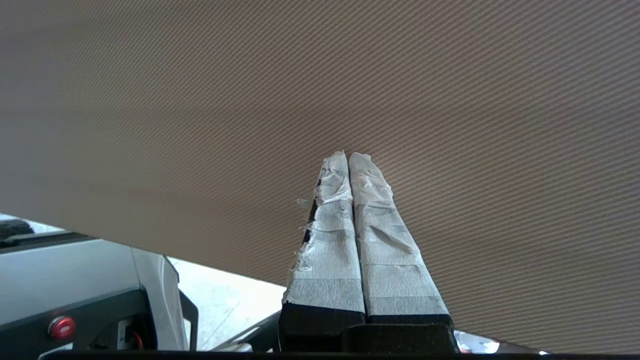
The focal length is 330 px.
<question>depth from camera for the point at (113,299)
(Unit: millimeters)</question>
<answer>525 mm</answer>
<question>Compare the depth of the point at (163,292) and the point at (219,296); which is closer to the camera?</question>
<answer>The point at (163,292)</answer>
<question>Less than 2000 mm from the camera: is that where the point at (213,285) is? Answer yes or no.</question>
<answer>Yes</answer>
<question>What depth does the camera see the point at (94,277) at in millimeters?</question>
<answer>496 mm</answer>
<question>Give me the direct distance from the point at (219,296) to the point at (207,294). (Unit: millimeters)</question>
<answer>52 mm</answer>
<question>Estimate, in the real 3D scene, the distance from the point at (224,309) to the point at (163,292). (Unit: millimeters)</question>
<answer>583 mm</answer>
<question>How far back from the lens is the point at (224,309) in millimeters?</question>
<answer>1128 mm</answer>
